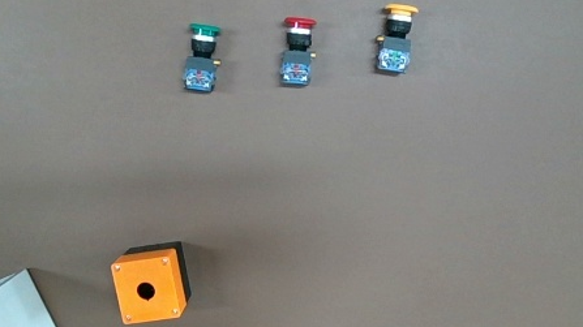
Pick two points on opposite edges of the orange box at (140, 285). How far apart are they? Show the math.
Physical size ≈ 8.4 cm
Endpoints: (116, 290), (186, 276)
Size in pixels = √((186 - 116)² + (290 - 276)²) = 71 px
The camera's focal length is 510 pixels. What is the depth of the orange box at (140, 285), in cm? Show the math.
Distance = focal length × physical size / size in pixels = 510 × 8.4 / 71 = 60.3 cm
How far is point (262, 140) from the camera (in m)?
0.637
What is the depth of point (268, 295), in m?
0.668
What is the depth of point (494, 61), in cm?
61.8
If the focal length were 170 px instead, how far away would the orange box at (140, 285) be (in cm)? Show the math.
Distance = focal length × physical size / size in pixels = 170 × 8.4 / 71 = 20.1 cm
